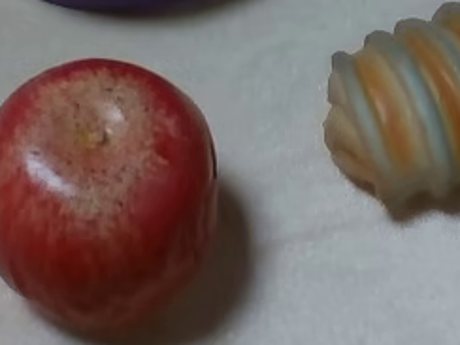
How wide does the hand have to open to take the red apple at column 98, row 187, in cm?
8 cm

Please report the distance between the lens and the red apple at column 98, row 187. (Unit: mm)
315 mm

